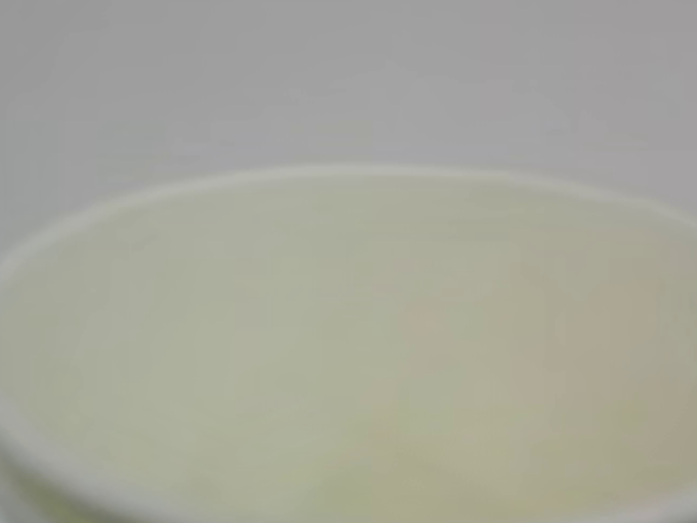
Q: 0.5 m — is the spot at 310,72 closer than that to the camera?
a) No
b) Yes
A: b
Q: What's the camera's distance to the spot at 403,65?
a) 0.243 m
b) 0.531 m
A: a
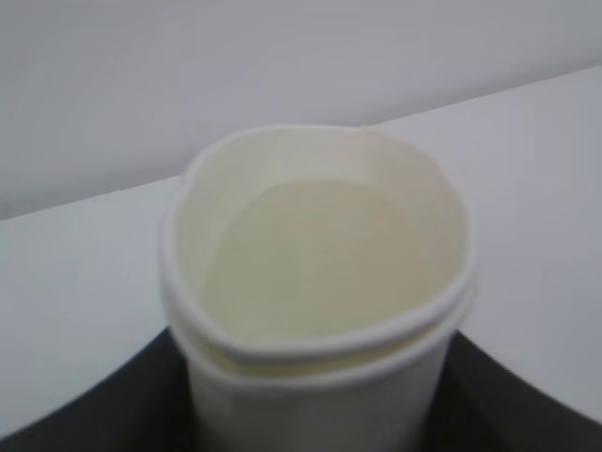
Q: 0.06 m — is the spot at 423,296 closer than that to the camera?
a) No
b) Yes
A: a
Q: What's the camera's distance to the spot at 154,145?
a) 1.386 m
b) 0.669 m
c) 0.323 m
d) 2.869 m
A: c
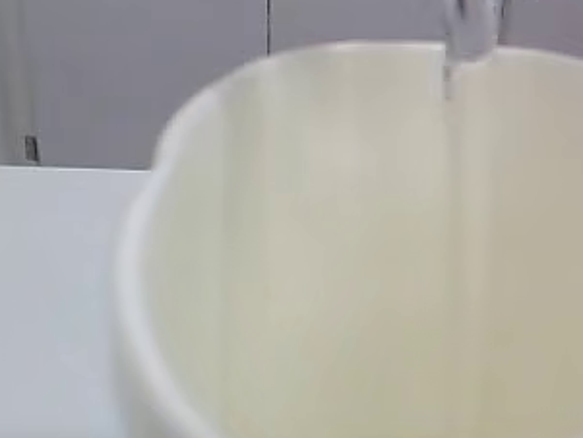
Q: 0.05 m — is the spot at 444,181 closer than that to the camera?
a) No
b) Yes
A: a
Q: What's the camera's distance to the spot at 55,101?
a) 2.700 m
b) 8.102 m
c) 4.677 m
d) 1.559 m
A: d
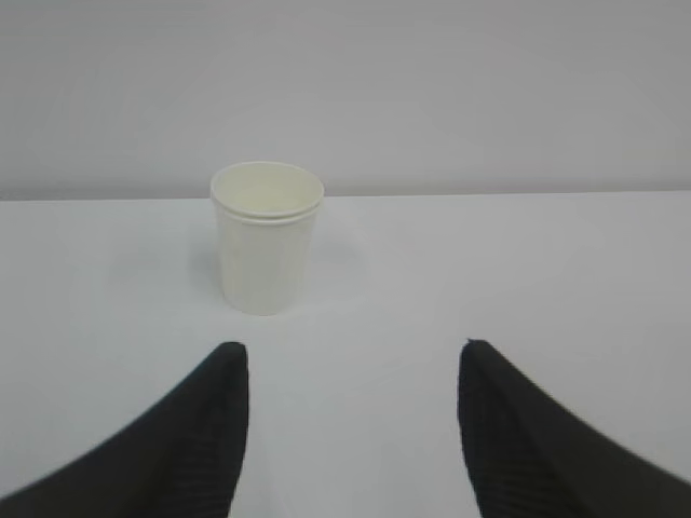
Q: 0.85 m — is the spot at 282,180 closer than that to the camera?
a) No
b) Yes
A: b
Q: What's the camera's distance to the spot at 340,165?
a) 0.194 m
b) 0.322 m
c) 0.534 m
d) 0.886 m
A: c
